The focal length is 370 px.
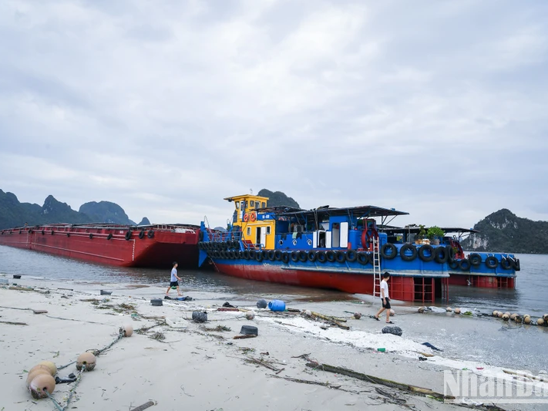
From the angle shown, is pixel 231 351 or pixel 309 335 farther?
pixel 309 335

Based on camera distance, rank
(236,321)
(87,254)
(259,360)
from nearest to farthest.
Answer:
(259,360) → (236,321) → (87,254)

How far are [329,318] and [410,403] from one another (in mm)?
5030

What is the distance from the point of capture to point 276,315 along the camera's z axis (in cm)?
849

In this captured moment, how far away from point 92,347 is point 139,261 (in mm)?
20235

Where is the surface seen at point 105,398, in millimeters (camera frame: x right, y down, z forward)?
(-1454, 1670, 3183)

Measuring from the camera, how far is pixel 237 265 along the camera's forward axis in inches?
818

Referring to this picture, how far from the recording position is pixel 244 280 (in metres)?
19.9

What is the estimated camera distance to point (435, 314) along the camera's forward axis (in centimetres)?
1109

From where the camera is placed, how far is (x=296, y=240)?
1793 cm

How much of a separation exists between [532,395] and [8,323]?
6.94 m

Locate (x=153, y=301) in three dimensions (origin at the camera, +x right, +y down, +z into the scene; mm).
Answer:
(-2906, 2316, 8911)

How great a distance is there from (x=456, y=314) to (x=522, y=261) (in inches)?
2890

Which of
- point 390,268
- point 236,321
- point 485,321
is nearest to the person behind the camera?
point 236,321

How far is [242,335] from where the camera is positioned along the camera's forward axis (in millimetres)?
5896

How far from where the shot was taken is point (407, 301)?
1387 cm

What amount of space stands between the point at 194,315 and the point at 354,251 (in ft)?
31.9

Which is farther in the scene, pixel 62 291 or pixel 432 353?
pixel 62 291

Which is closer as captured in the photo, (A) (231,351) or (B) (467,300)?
(A) (231,351)

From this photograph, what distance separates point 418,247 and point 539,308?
4931 mm

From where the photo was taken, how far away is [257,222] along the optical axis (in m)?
20.2

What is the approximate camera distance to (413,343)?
21.6ft

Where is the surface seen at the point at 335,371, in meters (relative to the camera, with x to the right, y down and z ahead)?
(0.72, 1.94, 4.34)
